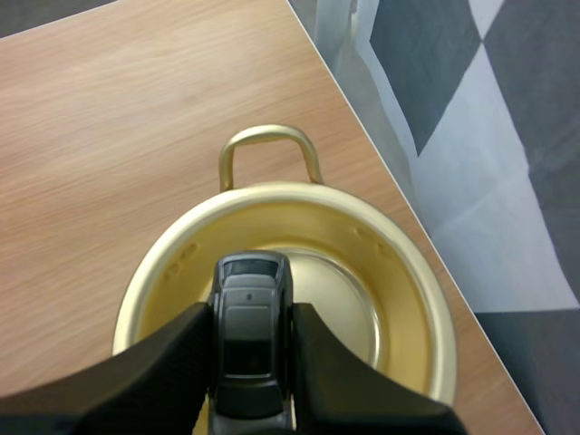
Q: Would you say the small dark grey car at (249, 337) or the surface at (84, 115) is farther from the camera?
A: surface at (84, 115)
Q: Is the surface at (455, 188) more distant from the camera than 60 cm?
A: nope
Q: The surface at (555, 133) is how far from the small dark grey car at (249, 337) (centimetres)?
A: 17.0
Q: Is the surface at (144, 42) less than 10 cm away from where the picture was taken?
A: nope
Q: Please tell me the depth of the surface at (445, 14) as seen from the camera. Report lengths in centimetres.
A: 23.3
